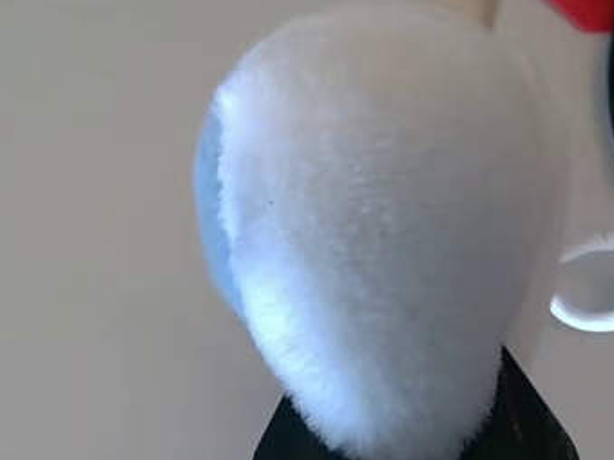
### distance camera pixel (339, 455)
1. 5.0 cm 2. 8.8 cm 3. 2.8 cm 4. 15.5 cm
2

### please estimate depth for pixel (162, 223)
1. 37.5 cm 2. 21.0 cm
2

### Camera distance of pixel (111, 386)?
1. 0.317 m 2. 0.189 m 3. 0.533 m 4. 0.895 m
2

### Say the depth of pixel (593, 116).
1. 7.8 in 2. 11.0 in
1

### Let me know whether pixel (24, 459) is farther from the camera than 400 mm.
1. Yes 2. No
2

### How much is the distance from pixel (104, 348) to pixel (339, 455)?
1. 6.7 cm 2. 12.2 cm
2

